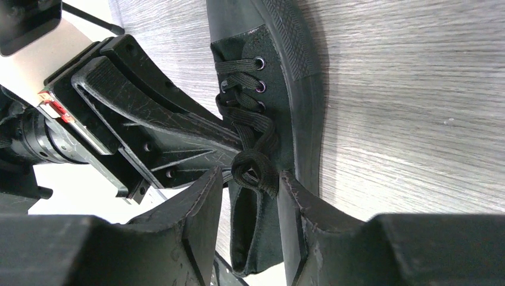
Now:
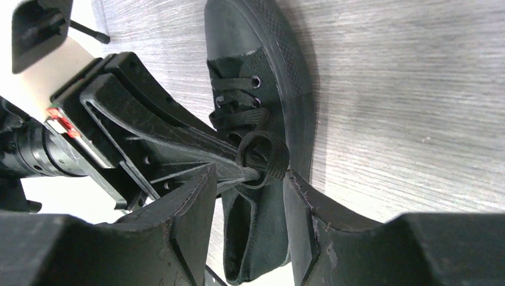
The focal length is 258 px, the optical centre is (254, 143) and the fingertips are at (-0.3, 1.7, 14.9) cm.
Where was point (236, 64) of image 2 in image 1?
[239, 44]
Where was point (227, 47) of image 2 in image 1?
[228, 27]
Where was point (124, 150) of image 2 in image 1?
[121, 136]
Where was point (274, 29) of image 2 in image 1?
[277, 4]
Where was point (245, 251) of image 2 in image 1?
[252, 243]
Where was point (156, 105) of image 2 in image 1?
[153, 90]
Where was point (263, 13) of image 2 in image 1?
out of view
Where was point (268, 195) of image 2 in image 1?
[275, 184]
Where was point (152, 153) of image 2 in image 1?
[152, 140]
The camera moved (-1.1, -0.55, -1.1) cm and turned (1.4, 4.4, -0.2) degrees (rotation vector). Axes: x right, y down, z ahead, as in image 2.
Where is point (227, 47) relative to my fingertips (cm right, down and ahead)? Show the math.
In image 1: (228, 27)
Lens distortion: small
With the camera's turn undone = (228, 27) rotated by (-1.4, -4.4, 0.2) degrees = (209, 33)
Disparity in x = 209 - 227 = -18 px
Pixels from centre = 209 - 254 = -45 px
Depth = (focal length × move right - pixels from centre × move ahead) / disparity = (258 × (-1.1) - (-45) × (-1.1)) / (-18) = (-283.8 - 49.5) / (-18) = -333.3 / (-18) = 18.5 cm
Right of the camera = (x - centre x) × depth / focal length = (227 - 254) × 18.5 / 258 = -1.9 cm
Down from the camera = (y - centre y) × depth / focal length = (47 - 143) × 18.5 / 258 = -6.9 cm
From the fingertips = (right, down, depth) - fingertips = (-1.9, -6.9, 18.5) - (-0.3, 1.7, 14.9) = (-1.6, -8.6, 3.6) cm
Between the fingers? no
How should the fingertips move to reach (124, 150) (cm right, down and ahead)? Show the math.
In image 1: (121, 136)
Lens distortion: small
With the camera's turn undone = (121, 136) rotated by (-1.4, -4.4, 0.2) degrees = (95, 142)
Disparity in x = 95 - 124 = -29 px
Pixels from centre = 95 - 254 = -159 px
Depth = (focal length × move right - pixels from centre × move ahead) / disparity = (258 × (-1.1) - (-159) × (-1.1)) / (-29) = (-283.8 - 174.9) / (-29) = -458.7 / (-29) = 15.8 cm
Right of the camera = (x - centre x) × depth / focal length = (124 - 254) × 15.8 / 258 = -8.0 cm
Down from the camera = (y - centre y) × depth / focal length = (150 - 143) × 15.8 / 258 = 0.4 cm
From the fingertips = (right, down, depth) - fingertips = (-8.0, 0.4, 15.8) - (-0.3, 1.7, 14.9) = (-7.7, -1.3, 0.9) cm
Between the fingers? no
